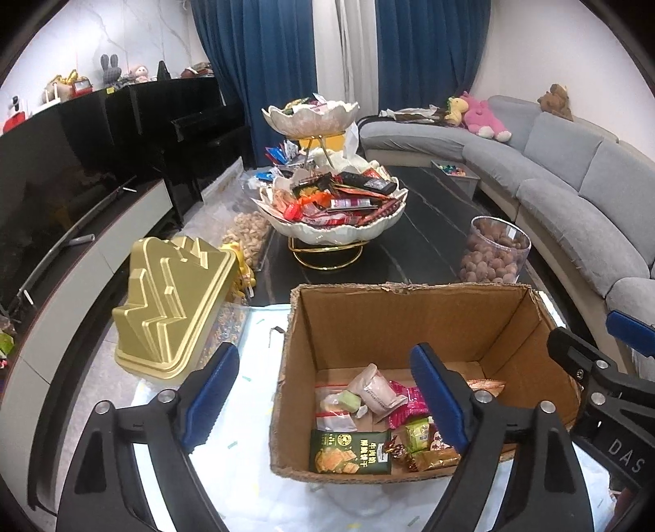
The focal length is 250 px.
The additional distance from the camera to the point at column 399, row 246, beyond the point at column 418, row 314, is 0.282 m.
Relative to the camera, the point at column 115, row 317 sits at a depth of 0.190 m.
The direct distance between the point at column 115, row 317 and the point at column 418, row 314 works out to 0.303 m.
